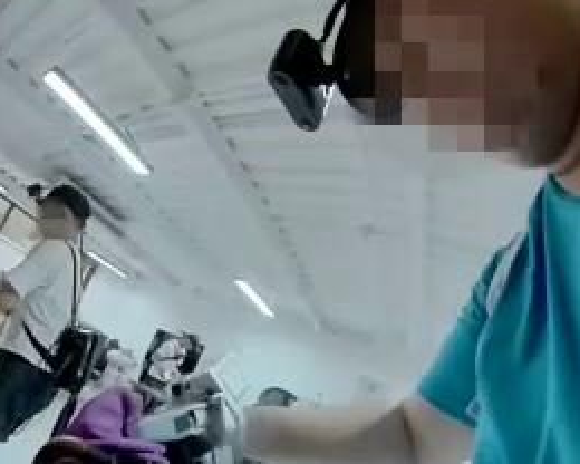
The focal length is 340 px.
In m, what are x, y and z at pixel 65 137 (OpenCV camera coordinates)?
(-2.285, -1.165, 3.183)

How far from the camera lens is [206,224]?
13.808ft

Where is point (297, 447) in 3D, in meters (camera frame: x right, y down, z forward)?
(0.024, 0.261, 0.370)

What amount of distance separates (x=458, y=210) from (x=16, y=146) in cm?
511.2

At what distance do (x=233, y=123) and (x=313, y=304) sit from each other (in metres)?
2.974

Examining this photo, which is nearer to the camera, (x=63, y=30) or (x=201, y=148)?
(x=63, y=30)

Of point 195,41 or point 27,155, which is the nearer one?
point 195,41

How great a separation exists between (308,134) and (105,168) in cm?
242.7

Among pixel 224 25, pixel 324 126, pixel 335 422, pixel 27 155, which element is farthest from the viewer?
pixel 27 155

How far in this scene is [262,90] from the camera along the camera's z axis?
2416mm

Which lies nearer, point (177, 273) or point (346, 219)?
point (346, 219)

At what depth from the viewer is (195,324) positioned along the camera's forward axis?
4649mm

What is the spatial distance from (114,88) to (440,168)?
8.469ft

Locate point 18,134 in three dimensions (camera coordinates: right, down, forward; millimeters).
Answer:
(-3313, -1505, 3553)

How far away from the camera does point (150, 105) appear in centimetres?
279.1

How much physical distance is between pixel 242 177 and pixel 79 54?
5.716ft

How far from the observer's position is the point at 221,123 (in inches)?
109.60

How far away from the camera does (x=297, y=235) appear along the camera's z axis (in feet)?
12.531

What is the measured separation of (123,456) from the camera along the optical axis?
233 millimetres

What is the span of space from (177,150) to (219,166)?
0.581m

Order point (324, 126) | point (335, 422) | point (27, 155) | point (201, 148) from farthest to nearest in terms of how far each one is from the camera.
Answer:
point (27, 155) > point (201, 148) > point (324, 126) > point (335, 422)

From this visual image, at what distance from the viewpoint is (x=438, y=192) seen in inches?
104.13

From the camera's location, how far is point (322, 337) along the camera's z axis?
4.791 metres
